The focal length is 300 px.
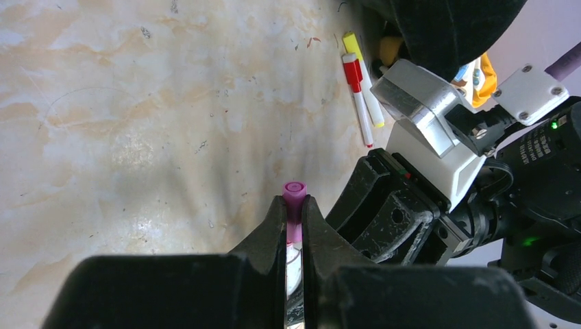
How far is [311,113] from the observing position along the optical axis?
0.269 meters

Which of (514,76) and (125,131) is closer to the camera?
(514,76)

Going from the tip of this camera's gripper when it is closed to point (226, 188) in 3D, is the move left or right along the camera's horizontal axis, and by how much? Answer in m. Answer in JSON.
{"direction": "left", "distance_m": 0.047}

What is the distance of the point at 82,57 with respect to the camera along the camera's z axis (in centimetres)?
13.4

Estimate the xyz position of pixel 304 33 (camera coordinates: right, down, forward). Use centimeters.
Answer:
(0.8, -11.3, 25.4)

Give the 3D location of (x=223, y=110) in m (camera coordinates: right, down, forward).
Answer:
(-0.048, -0.036, 0.196)

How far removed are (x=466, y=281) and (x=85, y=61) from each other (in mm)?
167

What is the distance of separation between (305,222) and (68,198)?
0.365 feet

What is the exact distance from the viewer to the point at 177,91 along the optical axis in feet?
0.559

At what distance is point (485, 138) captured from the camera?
0.417 ft

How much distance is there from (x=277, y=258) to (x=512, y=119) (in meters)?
0.114

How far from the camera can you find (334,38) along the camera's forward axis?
289 mm

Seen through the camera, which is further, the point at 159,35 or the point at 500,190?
the point at 500,190

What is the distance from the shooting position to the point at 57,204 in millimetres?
131

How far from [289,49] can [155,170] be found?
144 millimetres

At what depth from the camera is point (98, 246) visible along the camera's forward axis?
0.145 m

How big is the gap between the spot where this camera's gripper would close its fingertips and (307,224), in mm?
47

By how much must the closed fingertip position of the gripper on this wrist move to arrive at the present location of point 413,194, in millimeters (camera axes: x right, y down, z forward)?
(63, -3, 9)

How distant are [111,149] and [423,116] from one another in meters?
0.150

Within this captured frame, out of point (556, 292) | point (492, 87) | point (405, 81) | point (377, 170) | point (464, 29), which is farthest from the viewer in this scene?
point (492, 87)

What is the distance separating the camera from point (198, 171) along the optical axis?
18.5 cm

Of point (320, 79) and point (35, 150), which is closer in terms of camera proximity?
point (35, 150)

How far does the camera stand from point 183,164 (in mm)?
177

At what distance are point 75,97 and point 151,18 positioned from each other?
5.8cm

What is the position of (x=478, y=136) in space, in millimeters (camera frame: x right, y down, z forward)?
(79, -12, 126)

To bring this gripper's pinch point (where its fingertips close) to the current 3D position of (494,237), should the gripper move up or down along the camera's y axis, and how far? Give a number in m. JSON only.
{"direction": "down", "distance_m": 0.032}

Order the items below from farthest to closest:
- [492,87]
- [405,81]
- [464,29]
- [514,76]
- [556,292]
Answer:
1. [492,87]
2. [464,29]
3. [556,292]
4. [405,81]
5. [514,76]
